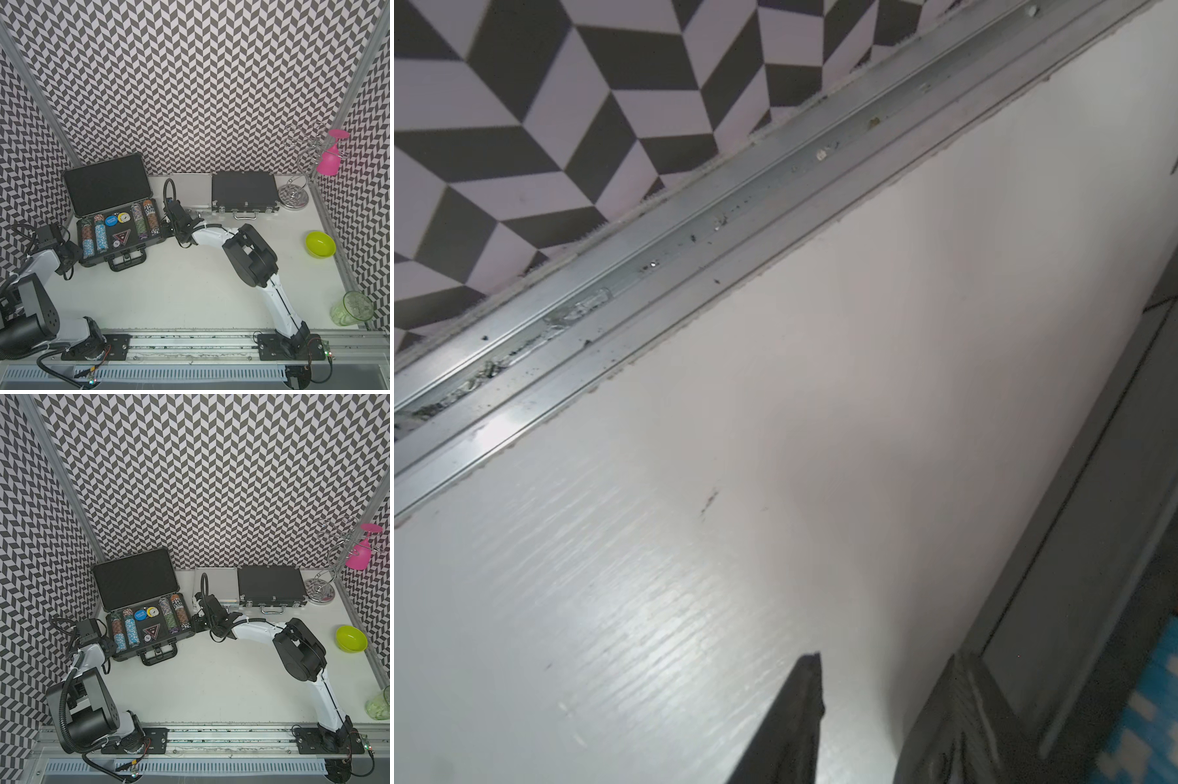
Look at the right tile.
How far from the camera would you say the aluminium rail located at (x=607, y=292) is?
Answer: 0.179 meters
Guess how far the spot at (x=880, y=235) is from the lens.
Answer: 0.166 meters
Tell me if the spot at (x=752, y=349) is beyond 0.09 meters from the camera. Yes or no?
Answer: yes
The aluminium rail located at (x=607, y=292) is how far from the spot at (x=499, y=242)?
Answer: 0.037 meters
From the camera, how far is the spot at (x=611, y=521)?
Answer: 0.155 meters
